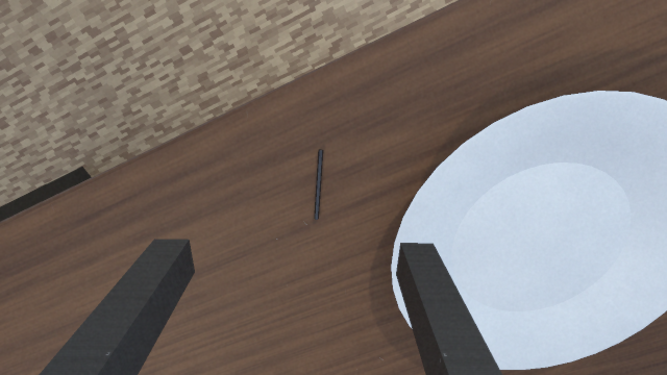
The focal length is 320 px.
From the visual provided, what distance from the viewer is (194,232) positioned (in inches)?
9.85

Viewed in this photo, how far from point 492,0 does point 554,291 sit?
0.23 m

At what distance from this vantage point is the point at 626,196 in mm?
240

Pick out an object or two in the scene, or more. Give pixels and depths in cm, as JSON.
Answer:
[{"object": "plate", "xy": [553, 226], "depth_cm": 24.9}]

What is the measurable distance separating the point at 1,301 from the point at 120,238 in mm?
131

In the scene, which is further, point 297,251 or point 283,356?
point 283,356

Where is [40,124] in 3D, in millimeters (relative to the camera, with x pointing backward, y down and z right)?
(-1048, -204, -950)

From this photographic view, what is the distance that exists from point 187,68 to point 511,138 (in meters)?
1.02

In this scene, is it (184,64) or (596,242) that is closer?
(596,242)

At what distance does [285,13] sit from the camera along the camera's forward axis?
93.3 centimetres

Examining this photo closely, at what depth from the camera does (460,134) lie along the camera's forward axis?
0.732 feet

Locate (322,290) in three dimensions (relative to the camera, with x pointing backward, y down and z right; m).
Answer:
(-0.275, 0.087, -0.009)

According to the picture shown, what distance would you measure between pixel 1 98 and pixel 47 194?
0.36 metres

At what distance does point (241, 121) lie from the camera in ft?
0.71

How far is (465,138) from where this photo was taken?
22.4cm

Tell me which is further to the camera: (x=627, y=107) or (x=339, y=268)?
(x=339, y=268)

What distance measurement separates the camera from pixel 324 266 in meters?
0.27

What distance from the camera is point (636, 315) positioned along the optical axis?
0.27 meters
